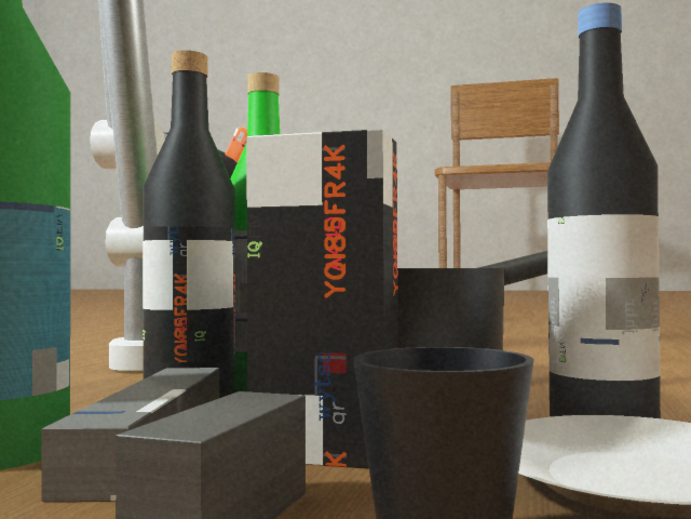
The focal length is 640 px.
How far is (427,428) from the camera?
0.751 feet

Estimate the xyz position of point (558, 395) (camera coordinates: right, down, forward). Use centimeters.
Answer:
(14.9, 9.5, 44.2)

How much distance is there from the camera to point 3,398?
0.39 metres

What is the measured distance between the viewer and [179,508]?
0.25 meters

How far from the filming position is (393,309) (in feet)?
1.29

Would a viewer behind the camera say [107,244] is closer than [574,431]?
No

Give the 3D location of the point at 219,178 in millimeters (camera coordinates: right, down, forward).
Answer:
(-105, -68, 550)

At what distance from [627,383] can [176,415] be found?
0.951ft

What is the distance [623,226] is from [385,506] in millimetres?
267

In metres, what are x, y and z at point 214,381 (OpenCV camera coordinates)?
(-0.100, 0.093, 0.501)

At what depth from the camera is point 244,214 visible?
59.3 centimetres

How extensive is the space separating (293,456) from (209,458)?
75 mm

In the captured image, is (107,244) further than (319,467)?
Yes

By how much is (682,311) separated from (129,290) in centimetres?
139.3

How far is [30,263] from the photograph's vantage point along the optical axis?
399mm

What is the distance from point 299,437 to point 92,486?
0.344ft

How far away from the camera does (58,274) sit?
0.42 m

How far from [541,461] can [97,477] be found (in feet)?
0.77

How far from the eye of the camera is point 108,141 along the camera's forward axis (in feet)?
2.49

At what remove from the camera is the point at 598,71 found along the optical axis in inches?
17.41
